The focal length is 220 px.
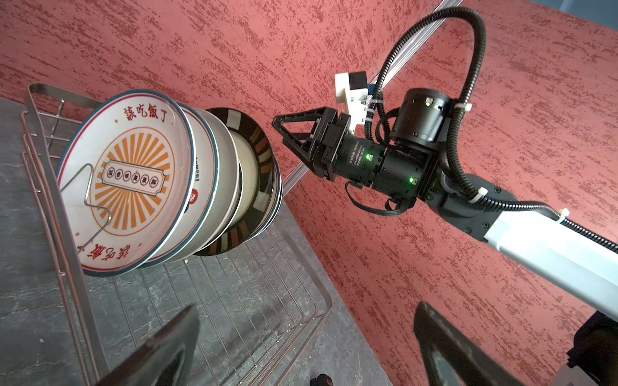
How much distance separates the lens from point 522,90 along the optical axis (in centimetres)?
58.8

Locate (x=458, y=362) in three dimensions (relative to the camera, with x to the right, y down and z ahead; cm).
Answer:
(4.7, 5.0, 6.7)

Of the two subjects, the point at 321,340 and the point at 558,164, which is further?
the point at 558,164

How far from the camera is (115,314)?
0.252 meters

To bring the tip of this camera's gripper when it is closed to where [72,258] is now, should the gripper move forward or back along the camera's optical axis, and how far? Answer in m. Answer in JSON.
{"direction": "forward", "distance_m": 0.073}

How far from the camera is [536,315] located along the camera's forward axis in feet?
1.661

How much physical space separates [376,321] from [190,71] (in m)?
0.799

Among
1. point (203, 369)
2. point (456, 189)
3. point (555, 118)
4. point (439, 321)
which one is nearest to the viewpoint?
point (439, 321)

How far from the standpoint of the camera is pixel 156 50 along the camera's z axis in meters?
0.399

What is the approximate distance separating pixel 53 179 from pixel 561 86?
97.0 cm

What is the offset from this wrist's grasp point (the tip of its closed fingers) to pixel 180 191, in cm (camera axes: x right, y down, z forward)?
(-12.8, -5.1, 12.8)

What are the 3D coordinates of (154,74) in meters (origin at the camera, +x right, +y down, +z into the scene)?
(-0.296, -0.214, 0.424)

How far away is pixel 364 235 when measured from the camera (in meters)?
0.741

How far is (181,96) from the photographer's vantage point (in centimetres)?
47.5

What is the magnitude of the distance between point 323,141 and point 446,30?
77.1 cm

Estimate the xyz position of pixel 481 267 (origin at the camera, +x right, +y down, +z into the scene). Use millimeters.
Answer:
(460, 186, 571)

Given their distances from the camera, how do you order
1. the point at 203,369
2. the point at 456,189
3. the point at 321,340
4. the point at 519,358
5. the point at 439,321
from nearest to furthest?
1. the point at 439,321
2. the point at 456,189
3. the point at 203,369
4. the point at 321,340
5. the point at 519,358

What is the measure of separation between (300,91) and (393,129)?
0.445 metres

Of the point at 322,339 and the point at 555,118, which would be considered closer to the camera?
the point at 322,339

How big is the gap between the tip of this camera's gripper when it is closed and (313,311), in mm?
480

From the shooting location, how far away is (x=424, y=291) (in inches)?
24.64

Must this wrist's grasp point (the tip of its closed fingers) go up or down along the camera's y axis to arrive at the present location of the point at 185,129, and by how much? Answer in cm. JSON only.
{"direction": "up", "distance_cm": 11.4}

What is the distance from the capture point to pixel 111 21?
0.346m

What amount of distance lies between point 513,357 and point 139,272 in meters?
0.800

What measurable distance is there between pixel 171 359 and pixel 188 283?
309mm

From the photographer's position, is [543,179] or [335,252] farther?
[335,252]

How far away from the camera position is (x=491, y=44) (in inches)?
25.37
